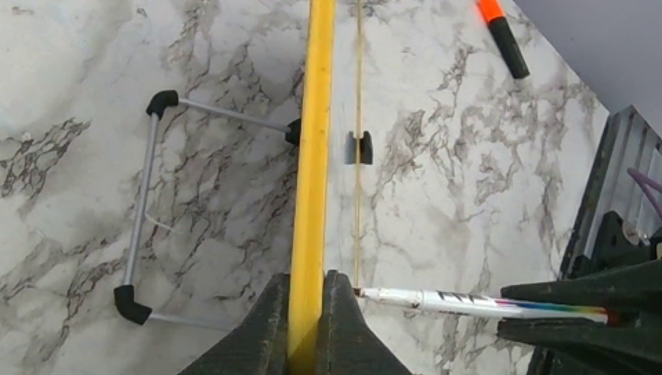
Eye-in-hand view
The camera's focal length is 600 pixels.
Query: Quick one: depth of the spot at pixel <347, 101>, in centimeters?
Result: 51.1
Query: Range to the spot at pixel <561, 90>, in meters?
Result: 0.736
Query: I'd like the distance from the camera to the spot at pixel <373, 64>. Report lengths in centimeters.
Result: 55.1
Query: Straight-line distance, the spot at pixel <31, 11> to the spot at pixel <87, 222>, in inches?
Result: 5.6
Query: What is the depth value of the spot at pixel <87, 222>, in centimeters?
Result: 34.5
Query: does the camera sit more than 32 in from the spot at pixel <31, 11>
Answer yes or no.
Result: No.
